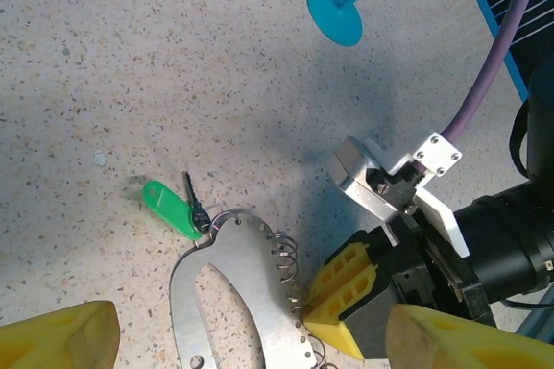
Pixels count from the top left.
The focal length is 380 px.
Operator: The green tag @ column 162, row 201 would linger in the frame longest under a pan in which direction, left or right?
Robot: Left.
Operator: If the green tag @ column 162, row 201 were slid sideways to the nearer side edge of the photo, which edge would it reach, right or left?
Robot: Left.
